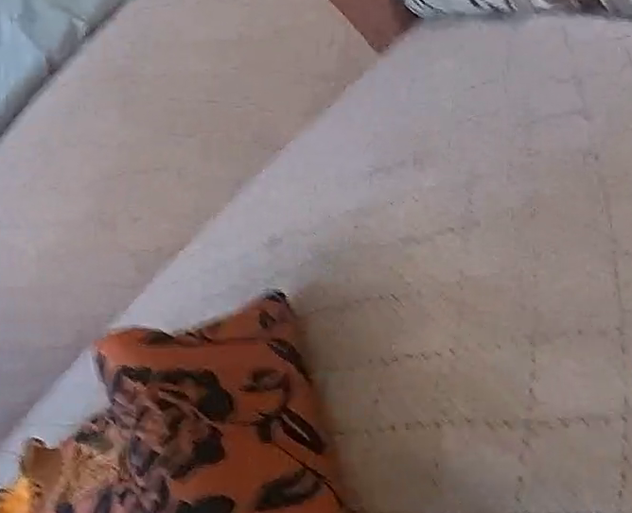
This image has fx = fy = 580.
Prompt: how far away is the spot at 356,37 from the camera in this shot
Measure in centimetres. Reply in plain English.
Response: As far as I can tell, the spot at 356,37 is 50.1 cm from the camera.

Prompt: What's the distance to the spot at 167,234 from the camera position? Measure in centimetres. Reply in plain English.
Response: The camera depth at the spot at 167,234 is 50.1 cm.

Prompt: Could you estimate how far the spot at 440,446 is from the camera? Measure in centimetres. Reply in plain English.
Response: In camera coordinates, the spot at 440,446 has a depth of 19.6 cm.

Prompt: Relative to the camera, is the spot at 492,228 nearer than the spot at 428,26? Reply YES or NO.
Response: YES

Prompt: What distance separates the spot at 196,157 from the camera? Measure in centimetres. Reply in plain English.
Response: The range from the camera to the spot at 196,157 is 49.8 cm.

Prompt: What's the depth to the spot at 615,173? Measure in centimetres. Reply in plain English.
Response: In this image, the depth of the spot at 615,173 is roughly 23.3 cm.

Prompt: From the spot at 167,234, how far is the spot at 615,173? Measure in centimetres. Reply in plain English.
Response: The distance of the spot at 167,234 from the spot at 615,173 is about 37.6 cm.

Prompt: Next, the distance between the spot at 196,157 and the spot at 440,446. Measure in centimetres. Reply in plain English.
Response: Going straight from the spot at 196,157 to the spot at 440,446 covers 37.0 cm.

